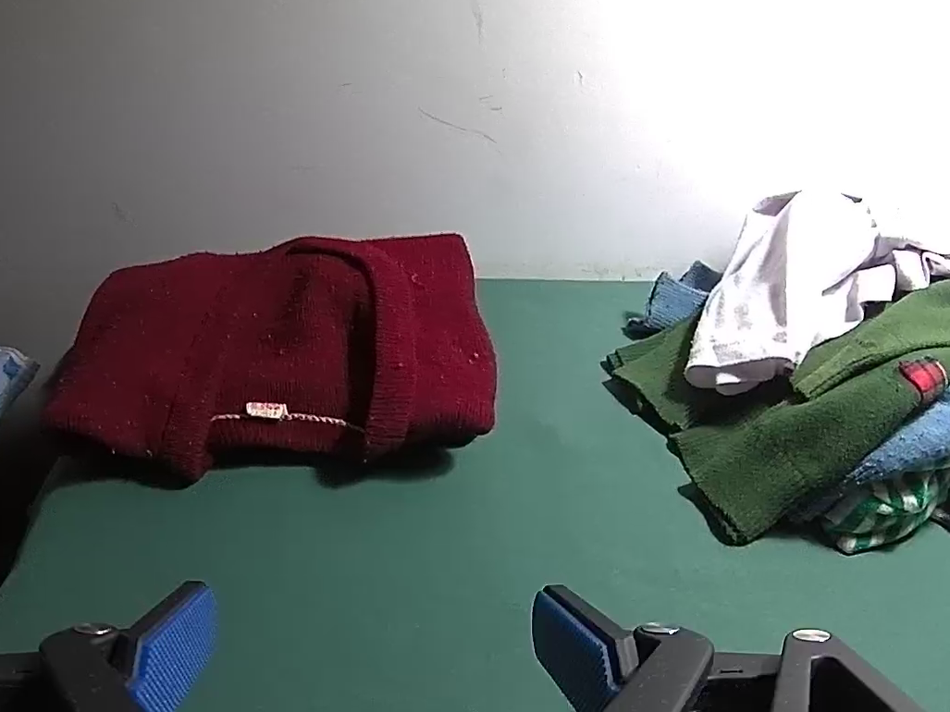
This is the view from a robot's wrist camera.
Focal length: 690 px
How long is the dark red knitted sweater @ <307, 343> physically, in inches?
10.4
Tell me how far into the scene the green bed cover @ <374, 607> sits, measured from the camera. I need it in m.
0.335
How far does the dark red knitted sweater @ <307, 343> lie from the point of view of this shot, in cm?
42.3
